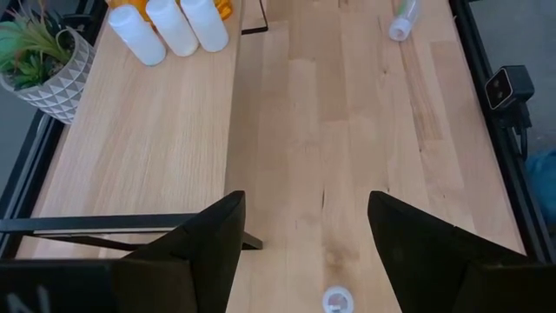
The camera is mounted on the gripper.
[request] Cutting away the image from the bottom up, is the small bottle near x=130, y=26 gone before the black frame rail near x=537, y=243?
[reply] no
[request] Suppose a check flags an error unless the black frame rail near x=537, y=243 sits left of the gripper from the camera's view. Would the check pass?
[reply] no
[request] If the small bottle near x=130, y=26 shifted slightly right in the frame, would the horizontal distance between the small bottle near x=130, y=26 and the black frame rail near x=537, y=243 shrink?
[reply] yes
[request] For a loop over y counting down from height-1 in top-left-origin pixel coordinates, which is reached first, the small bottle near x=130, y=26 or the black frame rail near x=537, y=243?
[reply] the black frame rail
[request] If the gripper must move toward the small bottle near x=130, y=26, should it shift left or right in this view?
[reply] left
